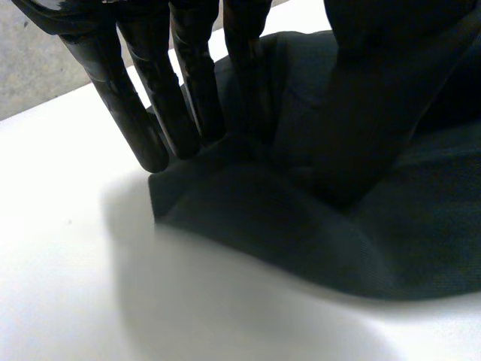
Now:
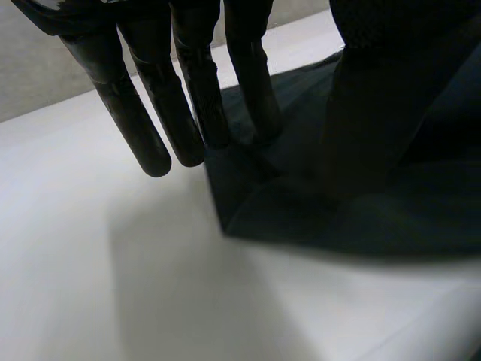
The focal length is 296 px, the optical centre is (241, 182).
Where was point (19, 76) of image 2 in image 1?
out of view
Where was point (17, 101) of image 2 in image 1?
out of view
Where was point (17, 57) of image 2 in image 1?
out of view
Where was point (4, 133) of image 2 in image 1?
out of view
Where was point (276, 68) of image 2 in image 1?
hidden
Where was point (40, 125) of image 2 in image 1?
out of view
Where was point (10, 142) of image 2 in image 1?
out of view
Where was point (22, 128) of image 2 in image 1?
out of view
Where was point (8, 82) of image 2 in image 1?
out of view
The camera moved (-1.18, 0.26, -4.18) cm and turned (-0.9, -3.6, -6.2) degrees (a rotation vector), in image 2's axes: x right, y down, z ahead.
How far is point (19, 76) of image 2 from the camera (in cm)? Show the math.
Match in image 1: out of view, so can't triangulate
Depth by eye ≈ 45.4 cm
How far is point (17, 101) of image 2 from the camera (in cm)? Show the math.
Match in image 1: out of view, so can't triangulate
Depth by eye ≈ 46.9 cm
